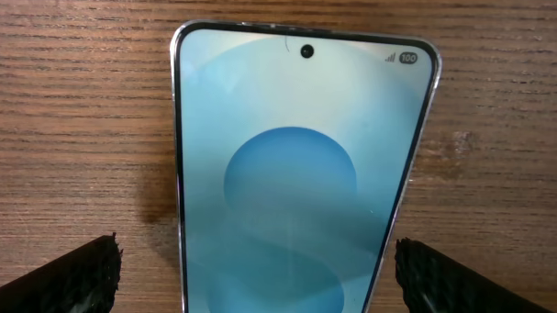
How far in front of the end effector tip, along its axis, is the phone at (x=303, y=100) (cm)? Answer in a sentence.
The remaining forward travel before the fingers are even with the phone at (x=303, y=100) is 0.9 centimetres.
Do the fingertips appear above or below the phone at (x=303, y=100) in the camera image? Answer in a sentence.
In the camera image, the fingertips are below the phone at (x=303, y=100).
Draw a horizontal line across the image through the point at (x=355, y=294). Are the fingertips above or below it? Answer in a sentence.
In the image, the fingertips are above the point at (x=355, y=294).
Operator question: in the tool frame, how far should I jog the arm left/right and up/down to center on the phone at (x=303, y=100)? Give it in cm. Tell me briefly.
Shift 1.2 centimetres to the right and 4.8 centimetres up.
